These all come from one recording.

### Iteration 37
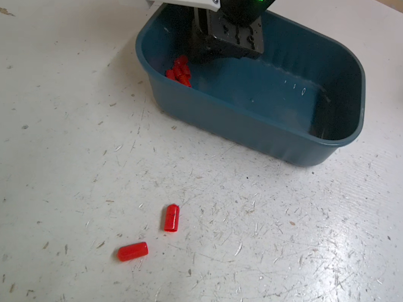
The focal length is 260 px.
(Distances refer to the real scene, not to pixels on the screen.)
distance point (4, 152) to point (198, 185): 17.3 cm

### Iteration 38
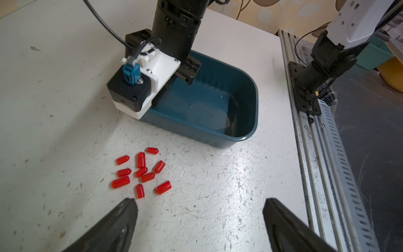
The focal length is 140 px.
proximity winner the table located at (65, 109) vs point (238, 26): The table located at (65, 109)
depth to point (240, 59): 43.1 cm

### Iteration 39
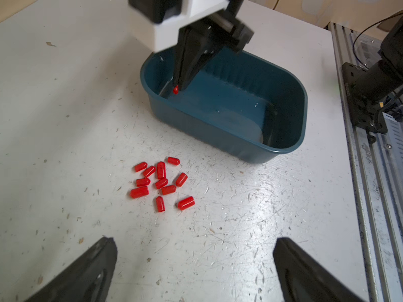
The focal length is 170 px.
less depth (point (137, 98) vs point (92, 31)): Point (137, 98)
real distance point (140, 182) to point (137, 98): 14.3 cm
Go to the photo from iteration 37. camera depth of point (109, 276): 22.5 cm
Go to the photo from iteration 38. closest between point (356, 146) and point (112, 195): Point (112, 195)
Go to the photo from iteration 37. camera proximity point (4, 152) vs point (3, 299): Point (3, 299)
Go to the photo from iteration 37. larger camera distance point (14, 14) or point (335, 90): Point (14, 14)
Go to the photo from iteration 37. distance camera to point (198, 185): 26.9 cm
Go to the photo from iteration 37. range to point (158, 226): 24.6 cm
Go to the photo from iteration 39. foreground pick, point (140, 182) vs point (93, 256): Point (93, 256)
